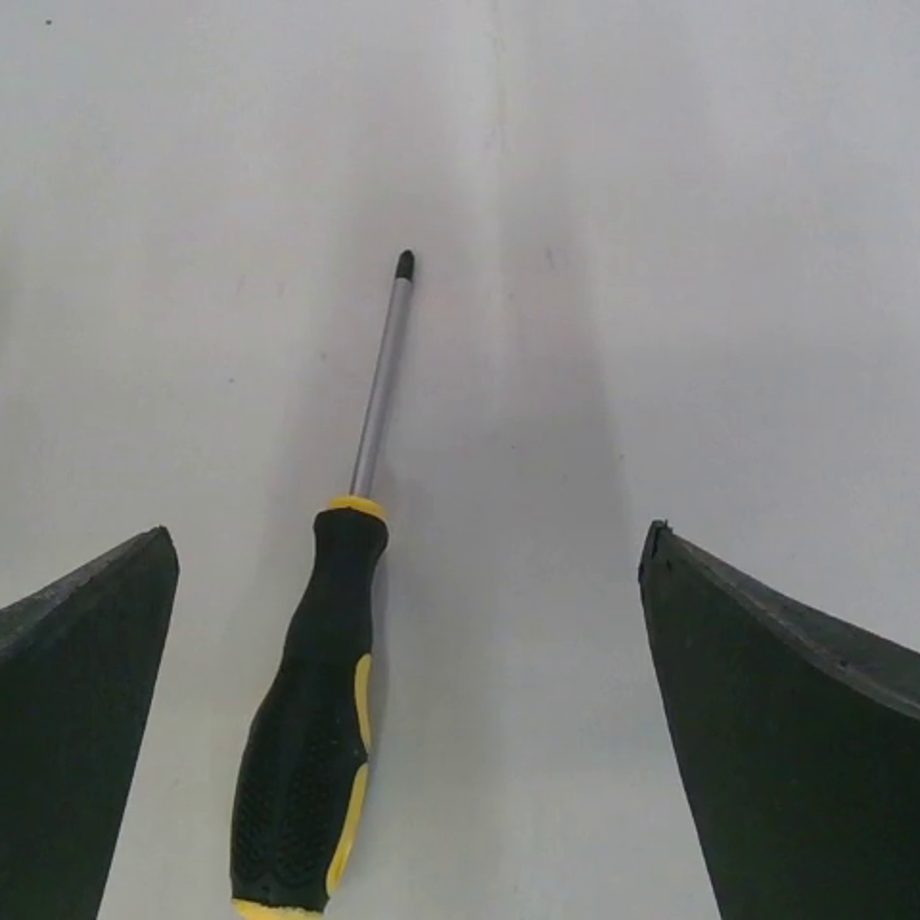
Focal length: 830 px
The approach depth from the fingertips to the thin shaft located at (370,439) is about 8 centimeters.
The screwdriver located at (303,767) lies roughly 6 centimeters from the fingertips.
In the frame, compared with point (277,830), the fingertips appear higher.
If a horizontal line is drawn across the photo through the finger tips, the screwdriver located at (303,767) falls below it.
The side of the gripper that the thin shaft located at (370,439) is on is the left.
